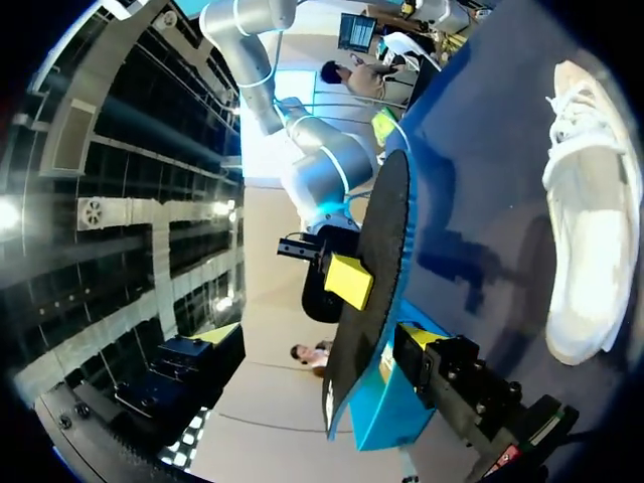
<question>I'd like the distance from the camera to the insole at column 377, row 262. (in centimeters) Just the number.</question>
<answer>11.5</answer>
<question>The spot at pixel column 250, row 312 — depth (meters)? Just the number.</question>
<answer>2.617</answer>
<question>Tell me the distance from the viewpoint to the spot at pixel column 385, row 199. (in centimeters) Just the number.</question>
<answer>12.4</answer>
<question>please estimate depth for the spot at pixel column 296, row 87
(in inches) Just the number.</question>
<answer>55.5</answer>
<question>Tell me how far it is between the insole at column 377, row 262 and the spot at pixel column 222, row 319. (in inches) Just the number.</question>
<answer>295.4</answer>
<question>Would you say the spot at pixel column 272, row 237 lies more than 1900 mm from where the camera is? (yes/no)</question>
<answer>yes</answer>
